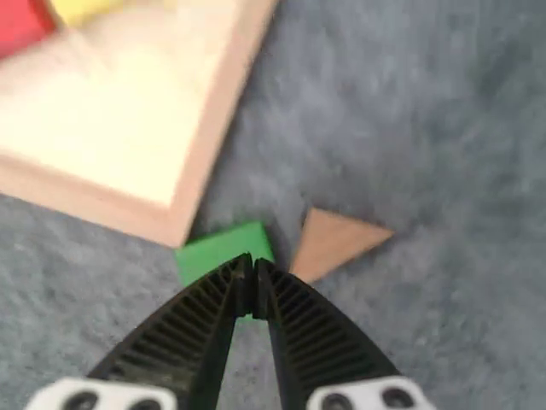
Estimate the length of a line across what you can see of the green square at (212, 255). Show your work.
Physical size ~ 3.6 cm
Edge pixels: (177, 265), (268, 240)
Apparent size = sqrt((268 - 177)**2 + (265 - 240)**2) = 94 px
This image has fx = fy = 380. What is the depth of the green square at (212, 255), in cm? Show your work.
Depth = focal length * physical size / apparent size = 380 * 3.6 / 94 = 14.6 cm
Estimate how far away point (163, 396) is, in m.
0.072
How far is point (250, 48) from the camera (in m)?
0.125
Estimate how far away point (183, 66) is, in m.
0.133
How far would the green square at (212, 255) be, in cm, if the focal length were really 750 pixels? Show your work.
Depth = focal length * physical size / apparent size = 750 * 3.6 / 94 = 28.7 cm
